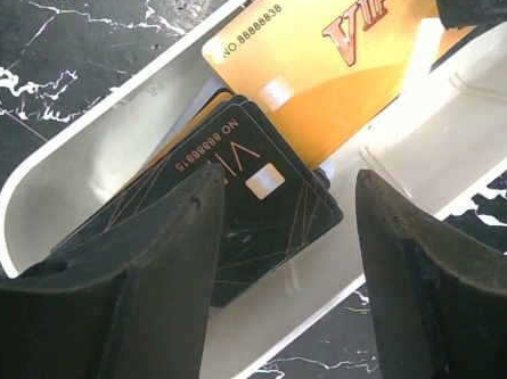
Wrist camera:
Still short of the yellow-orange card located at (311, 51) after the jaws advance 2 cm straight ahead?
Yes.
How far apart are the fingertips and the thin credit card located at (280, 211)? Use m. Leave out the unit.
0.021
